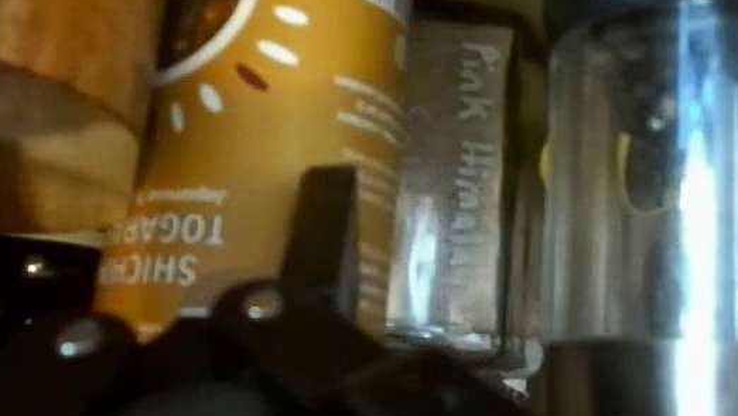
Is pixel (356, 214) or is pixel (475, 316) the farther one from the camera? pixel (475, 316)
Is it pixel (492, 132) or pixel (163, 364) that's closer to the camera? pixel (163, 364)
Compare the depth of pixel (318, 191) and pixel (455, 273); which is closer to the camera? pixel (318, 191)
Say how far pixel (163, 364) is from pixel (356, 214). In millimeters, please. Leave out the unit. 39
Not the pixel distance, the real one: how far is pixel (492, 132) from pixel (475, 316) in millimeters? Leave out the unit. 40
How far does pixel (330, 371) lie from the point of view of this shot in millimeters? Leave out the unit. 103
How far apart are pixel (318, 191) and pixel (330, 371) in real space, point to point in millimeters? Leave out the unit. 46
